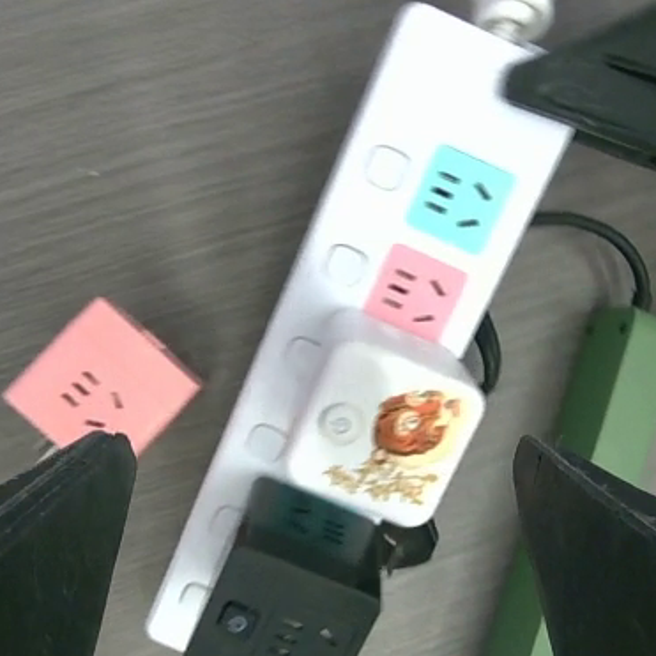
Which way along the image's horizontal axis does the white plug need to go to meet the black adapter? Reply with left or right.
Left.
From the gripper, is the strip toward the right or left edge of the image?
Right.
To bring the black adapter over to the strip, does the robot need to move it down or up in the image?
Up.
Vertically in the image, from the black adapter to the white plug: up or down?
Up.
